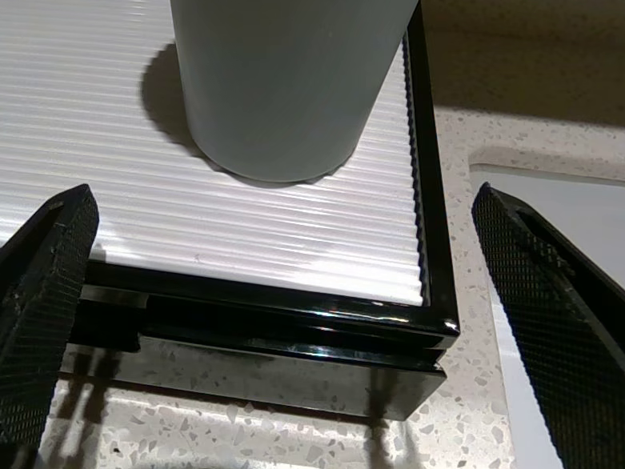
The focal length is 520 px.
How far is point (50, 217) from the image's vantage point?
9.7 cm

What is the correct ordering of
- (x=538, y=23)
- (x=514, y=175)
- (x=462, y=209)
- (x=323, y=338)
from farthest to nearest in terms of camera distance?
(x=538, y=23) > (x=514, y=175) > (x=462, y=209) > (x=323, y=338)

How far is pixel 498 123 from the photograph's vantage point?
29.8 cm

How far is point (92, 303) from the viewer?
0.138 meters

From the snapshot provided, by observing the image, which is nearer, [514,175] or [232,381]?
[232,381]

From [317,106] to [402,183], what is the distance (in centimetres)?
4.4

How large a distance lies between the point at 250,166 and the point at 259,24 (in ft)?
0.151

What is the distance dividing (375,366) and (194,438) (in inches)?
2.96

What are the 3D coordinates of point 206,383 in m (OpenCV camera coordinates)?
(-0.035, 0.048, 0.164)

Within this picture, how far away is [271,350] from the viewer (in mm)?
141

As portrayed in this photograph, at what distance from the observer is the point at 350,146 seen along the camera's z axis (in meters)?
0.166

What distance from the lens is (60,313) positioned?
0.295 feet

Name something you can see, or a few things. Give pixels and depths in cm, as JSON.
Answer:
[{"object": "box", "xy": [291, 318], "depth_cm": 13.7}]

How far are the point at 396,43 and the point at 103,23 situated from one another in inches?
5.10

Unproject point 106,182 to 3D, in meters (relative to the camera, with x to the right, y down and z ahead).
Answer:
(-0.064, -0.016, 0.153)

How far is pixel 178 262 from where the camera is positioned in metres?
0.139

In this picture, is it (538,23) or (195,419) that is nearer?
(195,419)

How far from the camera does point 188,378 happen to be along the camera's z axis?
162mm
